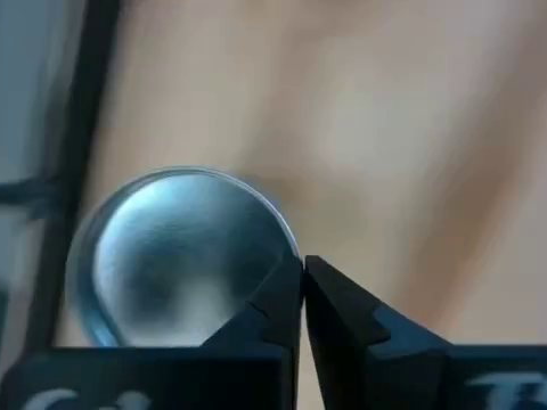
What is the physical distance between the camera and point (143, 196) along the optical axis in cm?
13.4

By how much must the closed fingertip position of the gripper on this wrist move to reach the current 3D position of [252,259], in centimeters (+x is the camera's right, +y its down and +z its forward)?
(-1.6, -0.1, 2.4)

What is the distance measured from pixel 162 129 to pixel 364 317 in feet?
0.654

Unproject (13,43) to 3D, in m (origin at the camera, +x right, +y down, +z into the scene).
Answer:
(-0.182, -0.113, 0.253)

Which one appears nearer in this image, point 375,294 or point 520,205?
point 520,205

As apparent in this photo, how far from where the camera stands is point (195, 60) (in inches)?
8.53

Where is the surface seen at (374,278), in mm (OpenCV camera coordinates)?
(55, 40, 202)

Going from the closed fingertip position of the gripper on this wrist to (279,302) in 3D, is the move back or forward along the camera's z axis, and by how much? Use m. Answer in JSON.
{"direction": "back", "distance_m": 0.035}

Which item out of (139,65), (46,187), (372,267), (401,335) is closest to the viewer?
(401,335)

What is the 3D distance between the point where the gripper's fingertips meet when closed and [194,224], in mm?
46

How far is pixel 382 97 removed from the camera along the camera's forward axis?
0.190 m

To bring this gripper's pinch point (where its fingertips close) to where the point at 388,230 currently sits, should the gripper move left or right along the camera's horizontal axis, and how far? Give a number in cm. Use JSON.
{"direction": "right", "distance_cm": 5.3}

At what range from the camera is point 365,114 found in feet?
0.639

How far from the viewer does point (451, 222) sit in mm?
186

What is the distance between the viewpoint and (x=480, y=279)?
0.185m

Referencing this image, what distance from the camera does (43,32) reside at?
0.802ft

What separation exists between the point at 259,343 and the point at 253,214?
2.97 inches

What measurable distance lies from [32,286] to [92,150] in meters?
0.122

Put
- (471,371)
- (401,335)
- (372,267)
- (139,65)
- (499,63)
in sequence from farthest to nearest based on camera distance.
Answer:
(139,65) > (372,267) > (499,63) > (401,335) > (471,371)

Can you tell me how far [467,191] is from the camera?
18.2cm

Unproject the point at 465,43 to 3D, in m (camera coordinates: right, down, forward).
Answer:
(0.090, -0.076, 0.175)

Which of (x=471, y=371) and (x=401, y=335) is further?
(x=401, y=335)

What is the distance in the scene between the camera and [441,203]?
0.612 ft

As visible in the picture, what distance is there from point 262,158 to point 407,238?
0.299 ft

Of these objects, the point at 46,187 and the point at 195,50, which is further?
the point at 46,187

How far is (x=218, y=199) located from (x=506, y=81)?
145 millimetres

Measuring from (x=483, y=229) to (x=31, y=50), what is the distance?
11.91 inches
